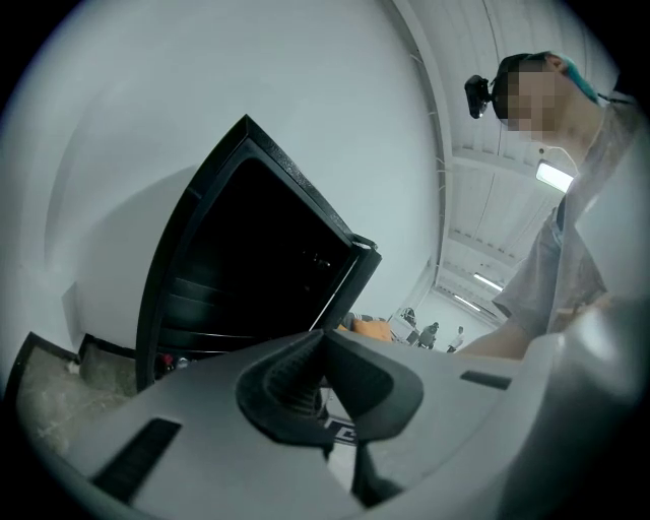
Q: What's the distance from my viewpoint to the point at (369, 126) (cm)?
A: 67.5 cm or so.
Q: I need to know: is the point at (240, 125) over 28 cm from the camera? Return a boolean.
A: false
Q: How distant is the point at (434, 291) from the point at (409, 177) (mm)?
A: Approximately 5865 mm.
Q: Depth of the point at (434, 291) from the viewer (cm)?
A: I'd estimate 530.7 cm.
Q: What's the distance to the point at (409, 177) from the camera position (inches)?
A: 45.7 in.
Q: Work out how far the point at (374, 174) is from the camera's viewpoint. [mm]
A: It's 855 mm away.
